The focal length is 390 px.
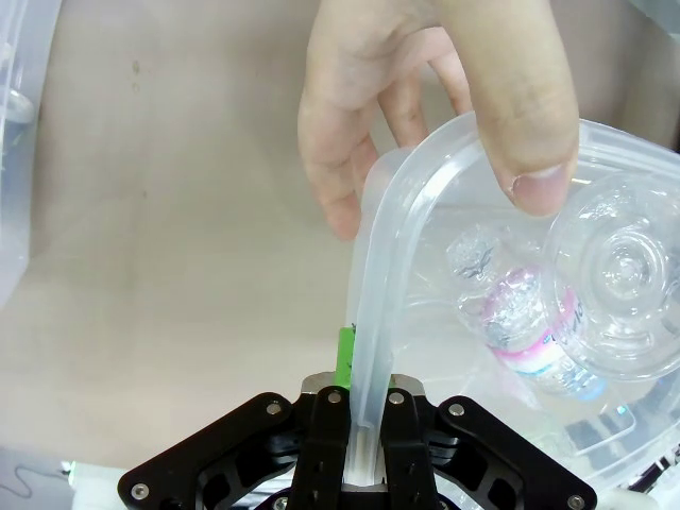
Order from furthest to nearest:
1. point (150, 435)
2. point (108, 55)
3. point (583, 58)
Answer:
1. point (150, 435)
2. point (583, 58)
3. point (108, 55)

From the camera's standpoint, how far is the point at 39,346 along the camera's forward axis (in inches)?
11.03

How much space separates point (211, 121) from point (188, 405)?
0.262 meters

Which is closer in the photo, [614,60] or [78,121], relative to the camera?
[78,121]

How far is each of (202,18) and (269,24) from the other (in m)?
0.046

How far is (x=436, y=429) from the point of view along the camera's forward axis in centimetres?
10.2

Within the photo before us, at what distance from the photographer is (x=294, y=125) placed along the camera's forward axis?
254 millimetres

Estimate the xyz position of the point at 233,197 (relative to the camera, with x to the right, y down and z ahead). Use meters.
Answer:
(-0.076, -0.046, 0.266)

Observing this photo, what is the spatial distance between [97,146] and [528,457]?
29.7 centimetres

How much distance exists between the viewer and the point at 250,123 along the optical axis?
0.811 ft

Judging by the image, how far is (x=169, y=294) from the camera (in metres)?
0.287

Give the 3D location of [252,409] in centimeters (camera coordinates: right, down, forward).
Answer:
(-2.5, 4.2, 10.1)

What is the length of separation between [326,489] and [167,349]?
0.909 ft

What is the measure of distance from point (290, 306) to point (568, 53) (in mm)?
331

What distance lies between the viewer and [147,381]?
1.043 ft

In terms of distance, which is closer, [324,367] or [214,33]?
[214,33]

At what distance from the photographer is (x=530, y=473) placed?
0.077m

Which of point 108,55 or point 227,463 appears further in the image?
point 108,55

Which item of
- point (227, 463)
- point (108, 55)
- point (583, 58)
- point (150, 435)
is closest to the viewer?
point (227, 463)

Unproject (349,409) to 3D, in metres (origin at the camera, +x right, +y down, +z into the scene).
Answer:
(0.003, 0.042, 0.104)

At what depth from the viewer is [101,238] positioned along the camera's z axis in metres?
0.256

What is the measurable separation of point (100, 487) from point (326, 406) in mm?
556

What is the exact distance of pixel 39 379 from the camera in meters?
0.294
